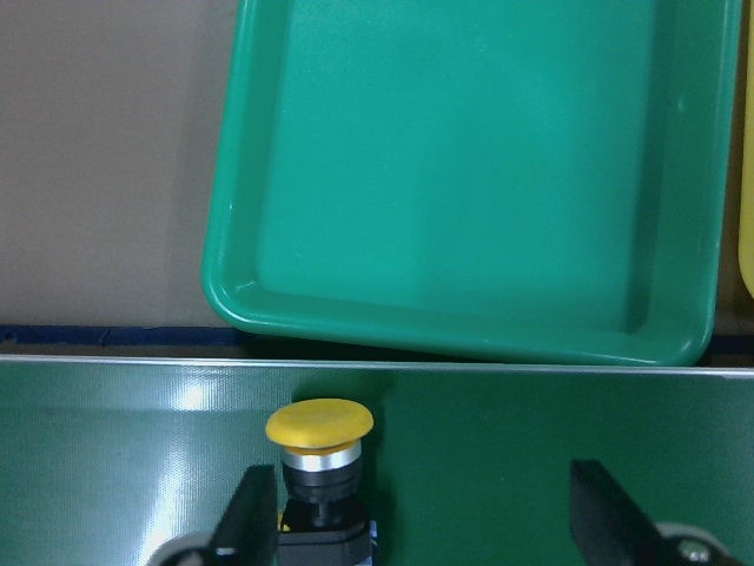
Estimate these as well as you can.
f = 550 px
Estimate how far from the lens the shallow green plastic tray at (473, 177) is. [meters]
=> Its depth is about 0.292 meters.
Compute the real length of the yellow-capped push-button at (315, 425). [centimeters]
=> 3.8 centimeters.
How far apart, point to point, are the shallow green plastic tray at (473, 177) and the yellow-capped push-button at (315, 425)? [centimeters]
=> Estimated: 16.2 centimeters.
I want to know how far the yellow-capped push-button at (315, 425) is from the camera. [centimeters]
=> Roughly 19.5 centimeters.
